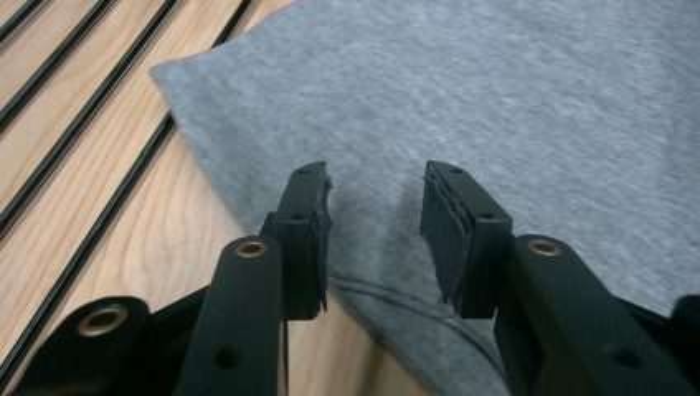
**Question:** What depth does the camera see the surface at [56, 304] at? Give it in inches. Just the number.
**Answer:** 4.3

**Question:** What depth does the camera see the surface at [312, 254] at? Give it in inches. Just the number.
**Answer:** 2.9

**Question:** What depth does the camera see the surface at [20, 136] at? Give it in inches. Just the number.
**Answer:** 5.3

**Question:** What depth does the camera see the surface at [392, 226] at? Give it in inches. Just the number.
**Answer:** 4.2

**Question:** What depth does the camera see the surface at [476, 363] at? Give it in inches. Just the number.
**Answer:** 3.4

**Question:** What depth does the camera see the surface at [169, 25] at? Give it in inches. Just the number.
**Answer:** 6.0

